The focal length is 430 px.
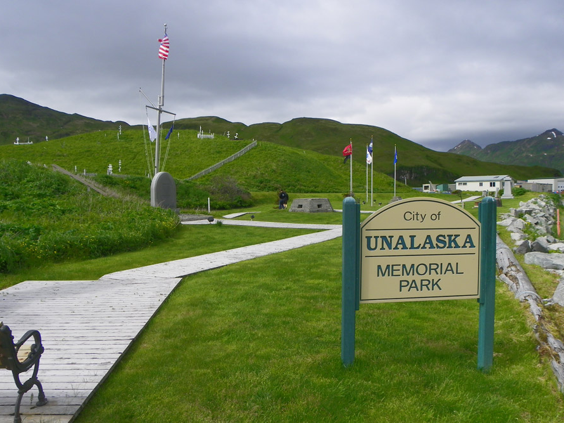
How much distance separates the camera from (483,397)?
355cm

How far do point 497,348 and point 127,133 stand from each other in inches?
2800

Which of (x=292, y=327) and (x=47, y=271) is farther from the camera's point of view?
(x=47, y=271)

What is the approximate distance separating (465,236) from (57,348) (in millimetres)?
4325

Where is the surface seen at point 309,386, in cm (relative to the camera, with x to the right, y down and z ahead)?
(24, 153, 375)

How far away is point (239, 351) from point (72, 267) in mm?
6315

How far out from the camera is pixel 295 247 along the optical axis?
1177cm

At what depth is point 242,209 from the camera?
94.9 feet

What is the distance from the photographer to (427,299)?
413 centimetres

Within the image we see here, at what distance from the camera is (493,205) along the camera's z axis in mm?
4004

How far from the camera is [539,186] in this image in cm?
7526

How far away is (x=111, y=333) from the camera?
504cm

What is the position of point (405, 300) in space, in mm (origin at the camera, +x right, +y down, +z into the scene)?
(1167, 842, 4080)

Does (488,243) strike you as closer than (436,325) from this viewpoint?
Yes

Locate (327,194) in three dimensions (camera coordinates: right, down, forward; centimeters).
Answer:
(445, -169, 4256)

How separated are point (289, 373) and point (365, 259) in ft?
4.16

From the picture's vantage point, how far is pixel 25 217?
1236 centimetres

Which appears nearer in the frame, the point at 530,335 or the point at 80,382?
the point at 80,382

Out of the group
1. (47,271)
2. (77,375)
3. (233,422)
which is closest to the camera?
(233,422)

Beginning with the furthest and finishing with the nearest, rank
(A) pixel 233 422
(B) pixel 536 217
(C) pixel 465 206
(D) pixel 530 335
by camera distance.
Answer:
(C) pixel 465 206 > (B) pixel 536 217 > (D) pixel 530 335 > (A) pixel 233 422

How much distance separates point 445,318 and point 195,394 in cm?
345

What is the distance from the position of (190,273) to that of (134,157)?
2056 inches

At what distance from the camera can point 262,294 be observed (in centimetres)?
666
